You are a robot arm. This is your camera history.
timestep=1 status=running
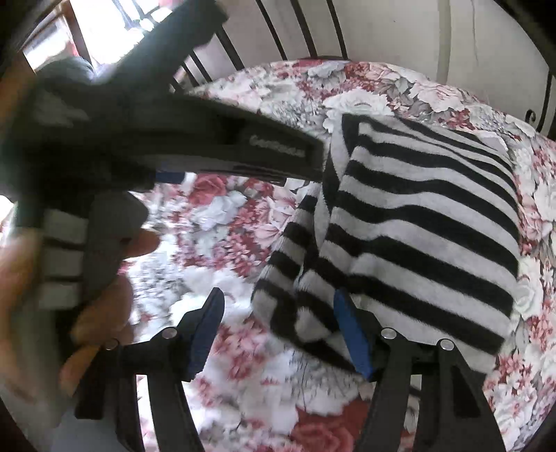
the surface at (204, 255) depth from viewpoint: 0.234 m
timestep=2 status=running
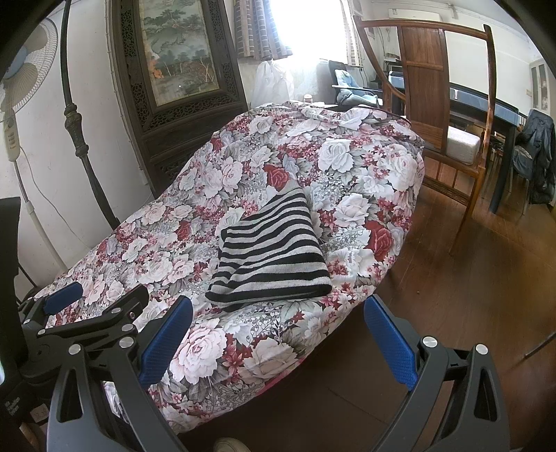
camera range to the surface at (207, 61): 0.759 m
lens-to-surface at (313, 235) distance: 0.366 m
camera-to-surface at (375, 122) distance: 0.415 m
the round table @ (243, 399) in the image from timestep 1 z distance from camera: 0.158 m
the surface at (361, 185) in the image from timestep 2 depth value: 0.395 m
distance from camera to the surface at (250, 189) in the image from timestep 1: 0.254 m
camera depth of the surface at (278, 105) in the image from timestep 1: 0.278 m
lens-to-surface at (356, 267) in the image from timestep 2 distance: 0.333 m
